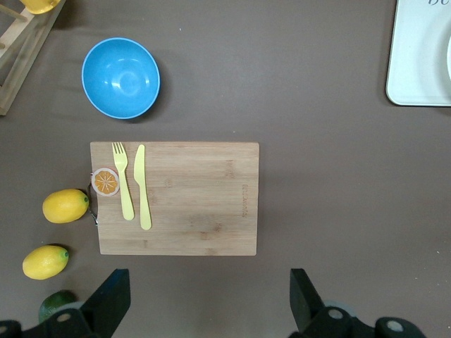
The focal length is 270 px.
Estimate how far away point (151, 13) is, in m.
0.496
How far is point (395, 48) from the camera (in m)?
0.508
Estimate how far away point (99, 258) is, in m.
0.585
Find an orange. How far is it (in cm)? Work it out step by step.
Position in the image: (103, 179)
Opposite edges: (105, 167), (105, 196)
Size in pixels = 196 - 167 = 29 px
Real size ≈ 5.7 cm
Distance = focal length · real size / size in pixels = 270 · 5.7 / 29 = 53.1 cm
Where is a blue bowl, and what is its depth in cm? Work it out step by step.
Position in the image: (120, 70)
Opposite edges: (120, 37), (120, 118)
Size in pixels = 118 - 37 = 81 px
Real size ≈ 13.6 cm
Distance = focal length · real size / size in pixels = 270 · 13.6 / 81 = 45.3 cm
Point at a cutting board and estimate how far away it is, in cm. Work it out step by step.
Position in the image: (202, 183)
Opposite edges: (97, 198), (257, 198)
Size in pixels = 257 - 97 = 160 px
Real size ≈ 32.3 cm
Distance = focal length · real size / size in pixels = 270 · 32.3 / 160 = 54.5 cm
